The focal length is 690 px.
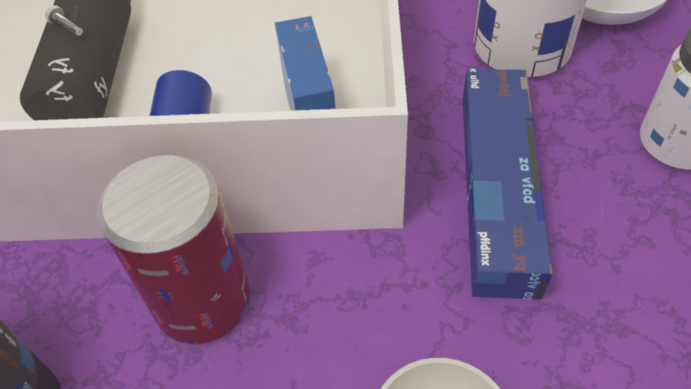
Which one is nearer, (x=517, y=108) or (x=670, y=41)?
(x=517, y=108)

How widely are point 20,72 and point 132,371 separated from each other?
317mm

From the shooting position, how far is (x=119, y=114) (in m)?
0.58

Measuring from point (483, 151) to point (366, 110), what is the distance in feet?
0.41

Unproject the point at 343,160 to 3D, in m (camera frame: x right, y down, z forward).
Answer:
(-0.001, -0.022, 0.439)

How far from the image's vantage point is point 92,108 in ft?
1.76

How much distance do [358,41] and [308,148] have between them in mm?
221

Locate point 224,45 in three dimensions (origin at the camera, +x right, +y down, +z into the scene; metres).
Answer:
(-0.110, -0.135, 0.624)

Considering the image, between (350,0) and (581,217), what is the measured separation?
0.30 m

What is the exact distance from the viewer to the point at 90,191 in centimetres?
46.2

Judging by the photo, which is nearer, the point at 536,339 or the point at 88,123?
the point at 88,123

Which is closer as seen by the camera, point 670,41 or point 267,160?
point 267,160

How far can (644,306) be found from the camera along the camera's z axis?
457mm

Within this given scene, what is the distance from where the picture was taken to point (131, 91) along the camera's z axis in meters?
0.59

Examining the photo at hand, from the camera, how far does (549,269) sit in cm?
43.6

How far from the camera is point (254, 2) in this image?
658 millimetres

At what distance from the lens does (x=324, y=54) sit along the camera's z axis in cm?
61.1
